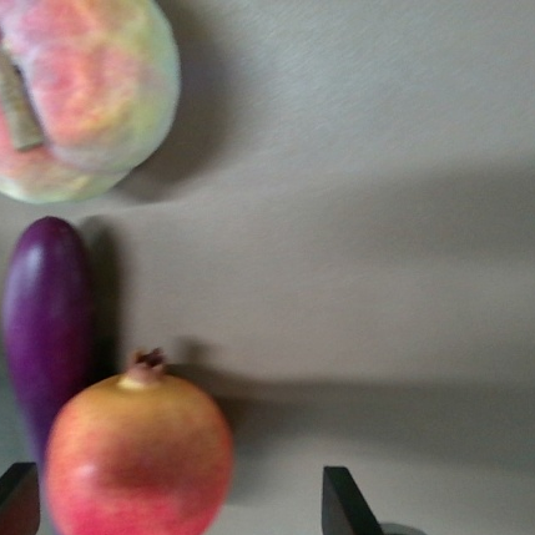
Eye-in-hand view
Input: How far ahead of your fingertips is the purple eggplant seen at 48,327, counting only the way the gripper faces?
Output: About 4 cm along the axis.
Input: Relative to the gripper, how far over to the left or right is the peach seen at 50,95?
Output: It comes to 4 cm left.
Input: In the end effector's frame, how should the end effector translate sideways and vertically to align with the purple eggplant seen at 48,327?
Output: The gripper should go 6 cm left and 4 cm up.
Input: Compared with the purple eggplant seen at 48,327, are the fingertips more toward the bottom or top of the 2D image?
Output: The fingertips are closer to the bottom edge than the purple eggplant seen at 48,327.
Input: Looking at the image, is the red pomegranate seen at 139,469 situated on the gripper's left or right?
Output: Hmm, left.
